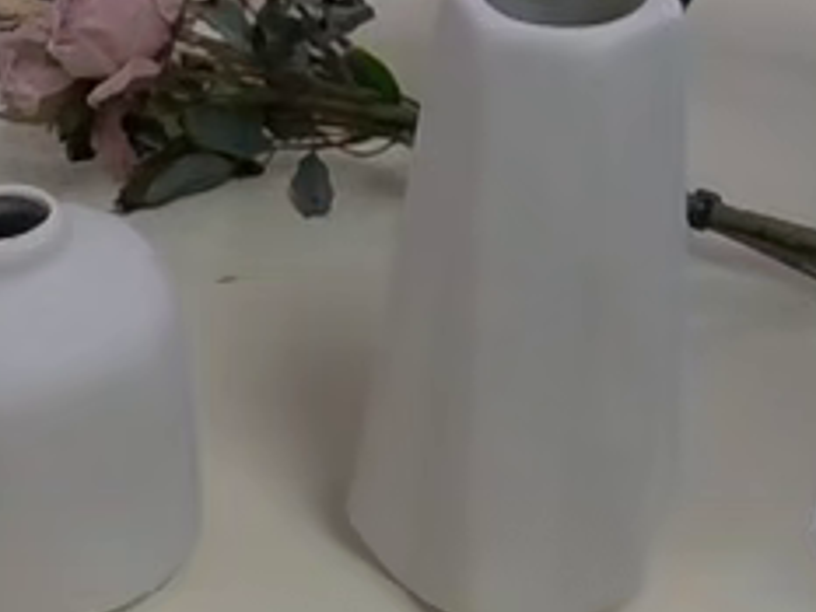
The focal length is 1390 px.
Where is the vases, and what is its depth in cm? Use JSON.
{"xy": [527, 288], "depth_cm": 26.3}
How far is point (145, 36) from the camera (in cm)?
42.7
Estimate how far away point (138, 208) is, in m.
0.44
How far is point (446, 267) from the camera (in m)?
0.26
